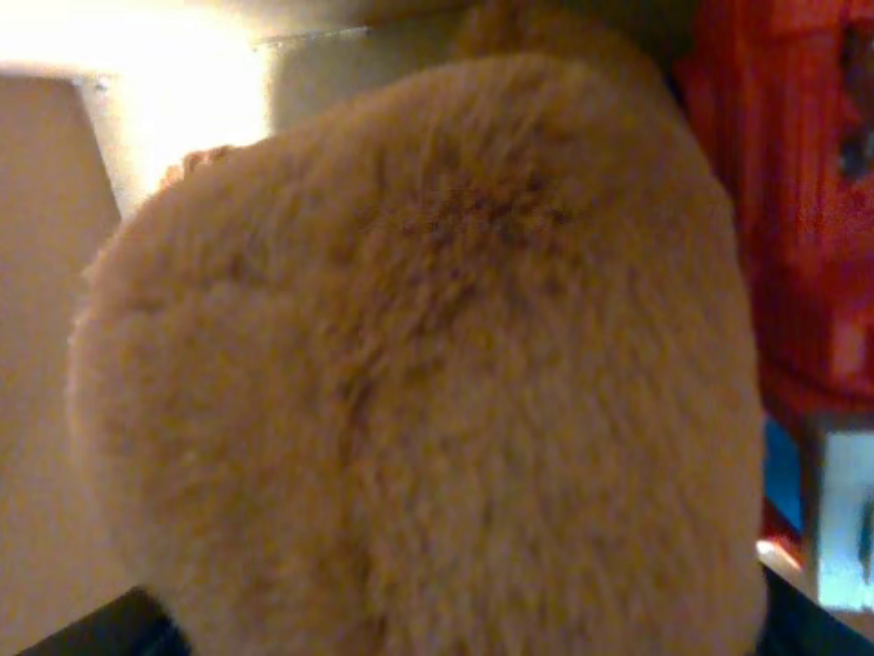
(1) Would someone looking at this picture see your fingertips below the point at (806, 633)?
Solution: no
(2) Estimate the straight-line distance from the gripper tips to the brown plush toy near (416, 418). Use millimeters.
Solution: 46 millimeters
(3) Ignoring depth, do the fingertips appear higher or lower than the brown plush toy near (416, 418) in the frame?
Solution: lower
